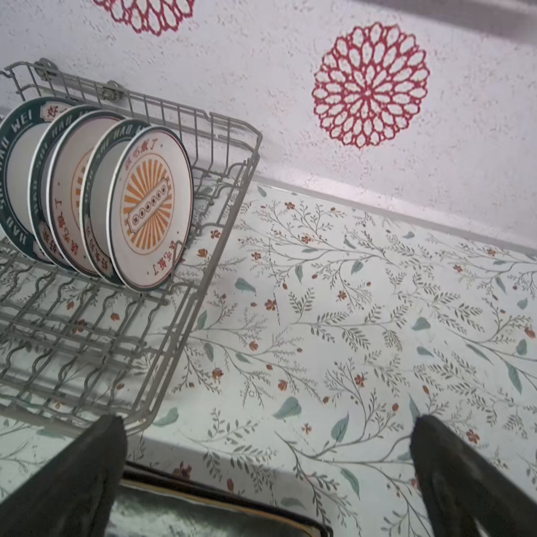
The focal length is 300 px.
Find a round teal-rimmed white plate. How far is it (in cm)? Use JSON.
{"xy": [23, 125], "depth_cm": 29.2}
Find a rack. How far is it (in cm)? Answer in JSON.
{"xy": [50, 347], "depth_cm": 33.1}
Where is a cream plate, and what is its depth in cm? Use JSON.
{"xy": [149, 211], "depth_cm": 35.8}
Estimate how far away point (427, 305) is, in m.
0.450
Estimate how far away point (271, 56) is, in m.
0.457
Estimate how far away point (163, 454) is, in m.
0.298
